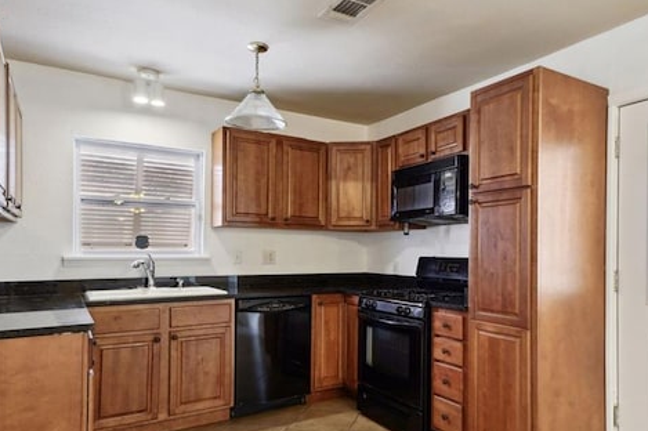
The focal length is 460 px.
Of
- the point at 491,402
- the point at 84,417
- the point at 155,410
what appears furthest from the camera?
the point at 155,410

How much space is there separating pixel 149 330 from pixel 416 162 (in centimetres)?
227

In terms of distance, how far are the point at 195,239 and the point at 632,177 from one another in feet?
10.4

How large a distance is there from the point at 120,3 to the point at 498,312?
2552mm

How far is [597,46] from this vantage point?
2.60 m

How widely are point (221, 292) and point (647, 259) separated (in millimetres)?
2797

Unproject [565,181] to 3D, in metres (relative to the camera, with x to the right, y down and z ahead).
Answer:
(1.28, -0.18, 2.32)

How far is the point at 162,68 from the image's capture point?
3406mm

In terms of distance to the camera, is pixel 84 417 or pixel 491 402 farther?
pixel 491 402

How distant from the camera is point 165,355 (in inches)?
124

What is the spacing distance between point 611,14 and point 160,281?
3467 millimetres

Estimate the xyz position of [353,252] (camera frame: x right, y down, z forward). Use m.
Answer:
(0.30, 0.37, 4.58)

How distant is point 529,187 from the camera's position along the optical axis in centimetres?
226

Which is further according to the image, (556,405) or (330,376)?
(330,376)

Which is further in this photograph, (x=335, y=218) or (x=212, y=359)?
(x=335, y=218)

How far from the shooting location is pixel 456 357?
2654mm

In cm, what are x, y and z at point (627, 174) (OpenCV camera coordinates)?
(168, -23, 239)

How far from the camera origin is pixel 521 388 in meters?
2.22

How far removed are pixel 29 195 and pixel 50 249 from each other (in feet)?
1.28

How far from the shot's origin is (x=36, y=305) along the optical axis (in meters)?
2.66

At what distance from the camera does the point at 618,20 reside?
2416mm

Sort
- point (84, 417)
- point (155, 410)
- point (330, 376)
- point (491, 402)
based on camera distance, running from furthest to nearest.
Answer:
point (330, 376) > point (155, 410) > point (491, 402) > point (84, 417)

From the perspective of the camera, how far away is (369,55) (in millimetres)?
3036
